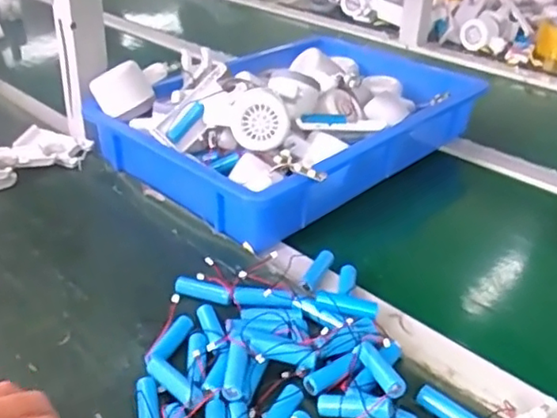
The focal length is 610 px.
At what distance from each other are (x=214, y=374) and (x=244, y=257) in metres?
0.149

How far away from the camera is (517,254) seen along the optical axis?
2.911ft

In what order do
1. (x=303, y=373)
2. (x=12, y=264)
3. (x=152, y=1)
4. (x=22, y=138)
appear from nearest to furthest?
(x=303, y=373), (x=12, y=264), (x=22, y=138), (x=152, y=1)

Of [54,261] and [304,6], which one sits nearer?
[54,261]

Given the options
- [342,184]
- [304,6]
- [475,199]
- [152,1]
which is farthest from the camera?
[152,1]

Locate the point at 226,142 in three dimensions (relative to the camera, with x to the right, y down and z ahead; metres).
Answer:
(-0.053, -0.069, 0.626)

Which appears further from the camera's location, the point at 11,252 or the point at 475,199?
the point at 475,199

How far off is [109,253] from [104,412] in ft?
0.579

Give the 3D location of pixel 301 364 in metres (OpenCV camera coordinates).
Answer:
(0.016, 0.111, 0.440)

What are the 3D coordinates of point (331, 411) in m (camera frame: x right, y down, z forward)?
(0.036, 0.136, 0.419)

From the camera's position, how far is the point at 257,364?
442 millimetres

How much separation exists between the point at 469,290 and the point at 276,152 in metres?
0.439

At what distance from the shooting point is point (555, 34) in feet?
3.643

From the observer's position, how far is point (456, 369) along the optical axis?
0.467 meters

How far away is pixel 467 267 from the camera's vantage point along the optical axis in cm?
88.2

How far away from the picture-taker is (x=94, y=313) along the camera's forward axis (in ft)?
1.653

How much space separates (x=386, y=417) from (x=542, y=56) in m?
0.920

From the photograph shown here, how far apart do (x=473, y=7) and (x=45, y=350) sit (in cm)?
101.6

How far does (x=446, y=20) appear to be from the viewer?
116.6cm

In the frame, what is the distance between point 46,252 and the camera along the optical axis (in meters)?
0.565

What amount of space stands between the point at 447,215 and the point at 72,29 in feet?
1.729

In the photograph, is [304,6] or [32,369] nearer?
[32,369]

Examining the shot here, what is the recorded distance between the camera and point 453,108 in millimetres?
723
